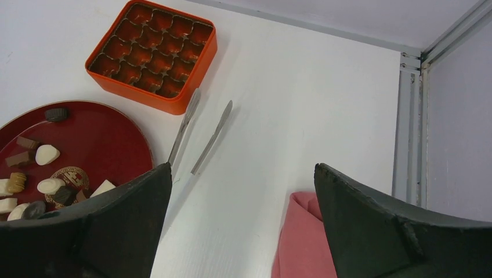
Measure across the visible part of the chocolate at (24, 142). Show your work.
Real span ≈ 3.5 cm
Opposite edges: (16, 140), (37, 146)
Apparent span = √((37 − 16)² + (146 − 140)²) = 22 px
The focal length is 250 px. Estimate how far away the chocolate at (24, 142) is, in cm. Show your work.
Distance = focal length × real span / apparent span = 250 × 3.5 / 22 = 39.8 cm
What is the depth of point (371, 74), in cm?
51.8
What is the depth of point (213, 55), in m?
0.505
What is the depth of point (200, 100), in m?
0.482
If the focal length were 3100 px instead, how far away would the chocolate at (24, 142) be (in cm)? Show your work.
Distance = focal length × real span / apparent span = 3100 × 3.5 / 22 = 493.2 cm
